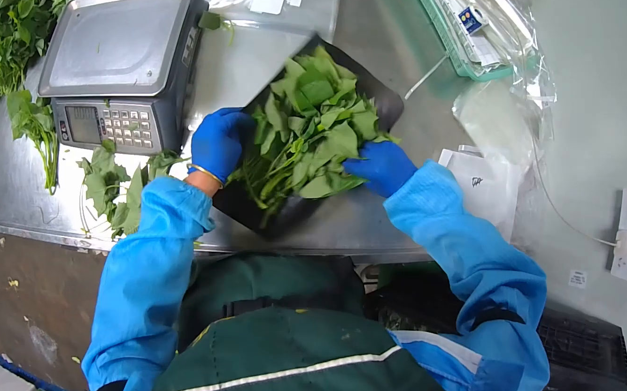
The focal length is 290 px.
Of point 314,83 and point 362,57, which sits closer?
point 314,83

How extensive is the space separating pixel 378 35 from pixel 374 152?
0.355m

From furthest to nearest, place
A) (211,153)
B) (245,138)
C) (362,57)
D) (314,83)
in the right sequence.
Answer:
(362,57)
(245,138)
(314,83)
(211,153)

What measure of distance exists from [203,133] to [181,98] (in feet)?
0.511

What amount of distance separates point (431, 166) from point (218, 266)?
35.3cm

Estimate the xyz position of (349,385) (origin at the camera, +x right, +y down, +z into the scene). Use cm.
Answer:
(3.1, 13.9, 17.7)

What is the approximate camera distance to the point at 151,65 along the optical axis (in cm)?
39.1

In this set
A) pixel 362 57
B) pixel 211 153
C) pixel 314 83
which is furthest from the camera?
pixel 362 57

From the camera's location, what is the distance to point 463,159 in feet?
1.896

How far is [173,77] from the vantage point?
426mm

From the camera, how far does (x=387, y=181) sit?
1.365ft

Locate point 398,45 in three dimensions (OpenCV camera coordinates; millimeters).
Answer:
(217, -362, 613)

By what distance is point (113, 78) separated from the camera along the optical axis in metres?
0.384

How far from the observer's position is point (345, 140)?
412 millimetres

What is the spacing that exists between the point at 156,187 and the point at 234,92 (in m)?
0.267

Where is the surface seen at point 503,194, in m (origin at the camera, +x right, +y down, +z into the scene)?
(0.449, -0.003, 0.568)

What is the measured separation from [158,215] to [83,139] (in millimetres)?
325

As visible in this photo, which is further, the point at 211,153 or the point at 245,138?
the point at 245,138

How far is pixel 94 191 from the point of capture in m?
0.468

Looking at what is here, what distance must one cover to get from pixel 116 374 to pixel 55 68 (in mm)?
572

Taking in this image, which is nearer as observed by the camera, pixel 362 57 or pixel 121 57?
pixel 121 57

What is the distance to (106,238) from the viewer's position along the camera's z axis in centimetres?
49.3

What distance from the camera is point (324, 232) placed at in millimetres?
560
